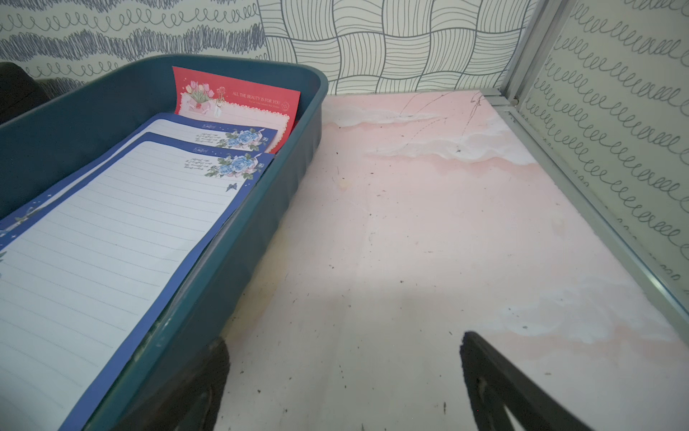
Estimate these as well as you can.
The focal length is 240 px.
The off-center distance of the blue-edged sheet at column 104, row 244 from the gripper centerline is 0.199m to the left.
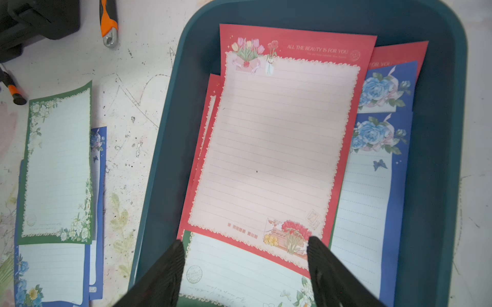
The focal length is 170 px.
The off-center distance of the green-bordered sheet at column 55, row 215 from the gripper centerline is 0.320m to the left.
